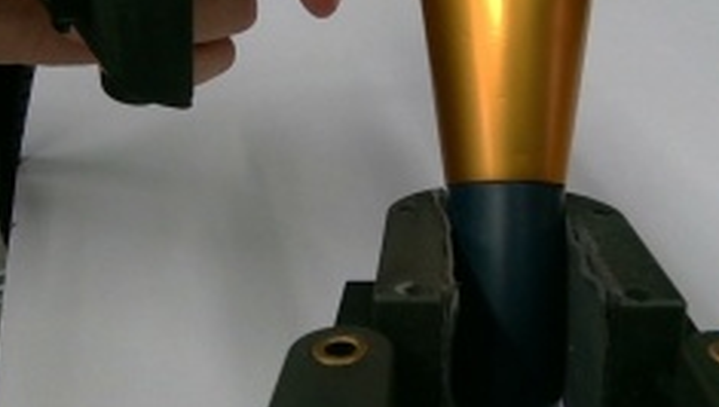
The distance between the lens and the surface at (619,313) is 0.07m.
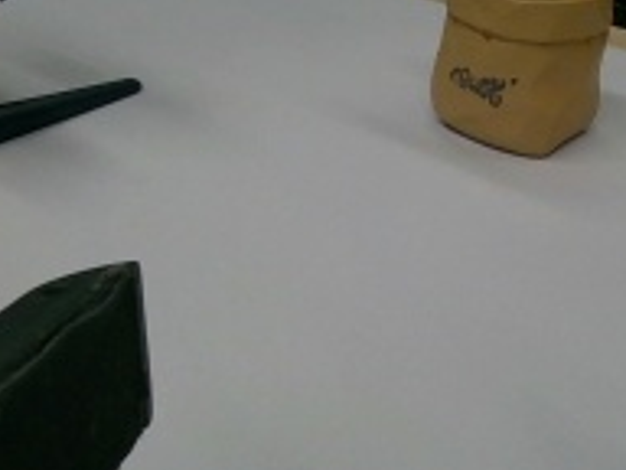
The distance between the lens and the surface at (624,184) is 0.31m.
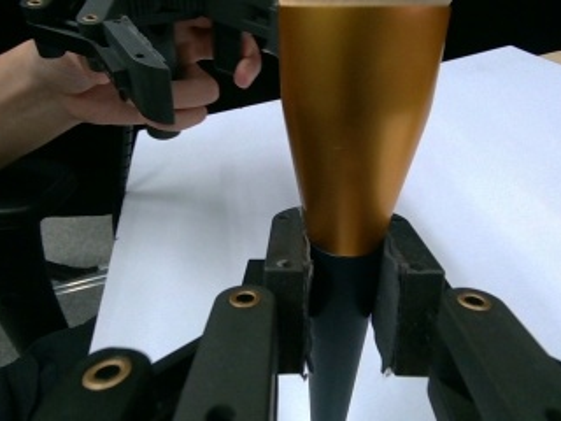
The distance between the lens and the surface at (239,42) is 0.22m.
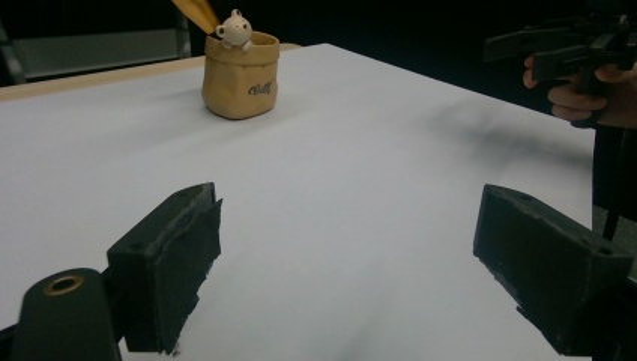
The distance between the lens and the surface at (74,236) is 0.20m.
